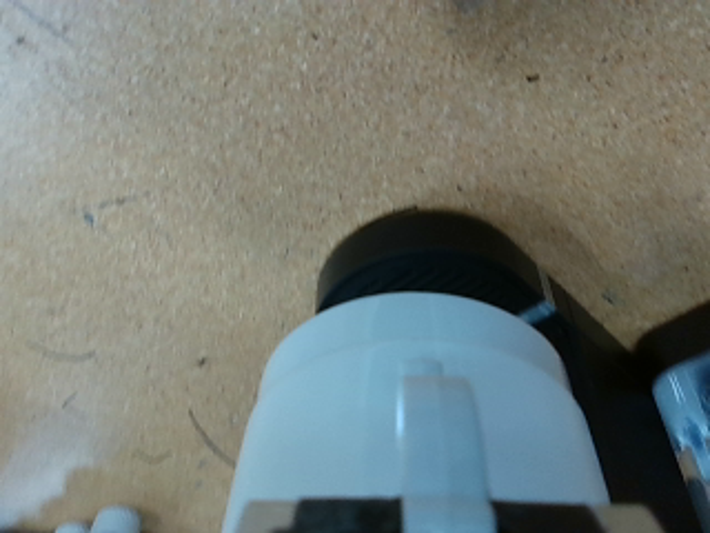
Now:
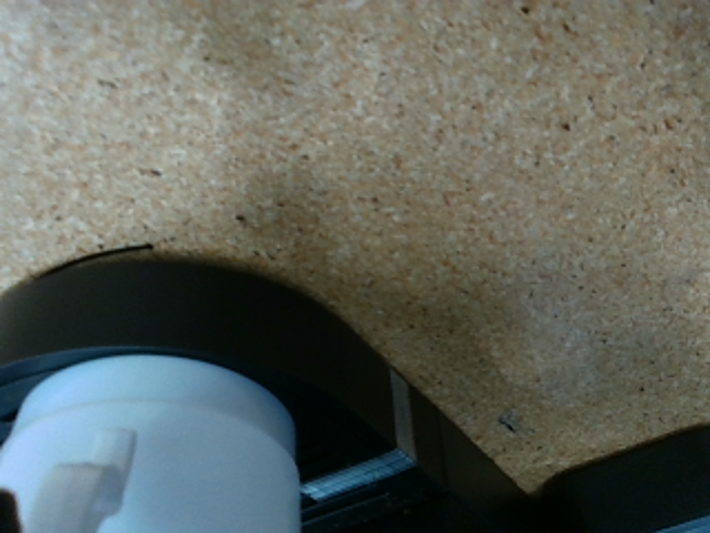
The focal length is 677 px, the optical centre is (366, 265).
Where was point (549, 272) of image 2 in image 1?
[618, 200]
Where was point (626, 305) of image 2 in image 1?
[666, 216]
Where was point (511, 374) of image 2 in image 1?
[606, 264]
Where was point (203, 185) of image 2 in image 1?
[442, 174]
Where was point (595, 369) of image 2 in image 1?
[656, 258]
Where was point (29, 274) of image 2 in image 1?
[358, 227]
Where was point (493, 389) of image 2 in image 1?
[596, 275]
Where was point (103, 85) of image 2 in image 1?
[404, 134]
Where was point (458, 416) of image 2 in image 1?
[578, 295]
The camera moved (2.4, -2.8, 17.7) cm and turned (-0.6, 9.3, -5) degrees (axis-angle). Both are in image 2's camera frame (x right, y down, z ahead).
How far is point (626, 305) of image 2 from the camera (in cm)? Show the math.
Match in image 1: (666, 216)
Lens distortion: small
Corrected for the turn = (666, 216) rotated by (0.6, -9.3, 5) degrees = (546, 232)
Parallax in x = 546 - 626 = -80 px
Pixels from centre = 546 - 366 = 180 px
Depth = (focal length · move right - pixels from centre · move ahead) / parallax = (677 · 2.4 - 180 · 17.7) / (-80) = (1624.8 - 3186) / (-80) = -1561.2 / (-80) = 19.5 cm
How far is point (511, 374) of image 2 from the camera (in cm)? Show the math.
Match in image 1: (606, 264)
Lens distortion: small
Corrected for the turn = (606, 264) rotated by (0.6, -9.3, 5) degrees = (488, 272)
Parallax in y = 272 - 374 = -102 px
Pixels from centre = 272 - 265 = 7 px
Depth = (focal length · move down - pixels from centre · move ahead) / parallax = (677 · (-2.8) - 7 · 17.7) / (-102) = (-1895.6 - 123.9) / (-102) = -2019.5 / (-102) = 19.8 cm
